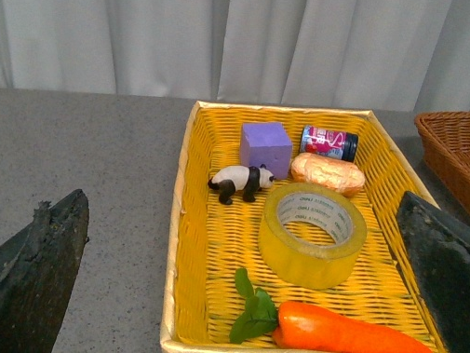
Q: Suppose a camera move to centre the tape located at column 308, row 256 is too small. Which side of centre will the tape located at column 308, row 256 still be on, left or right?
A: Right
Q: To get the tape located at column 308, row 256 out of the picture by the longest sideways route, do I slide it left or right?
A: Left
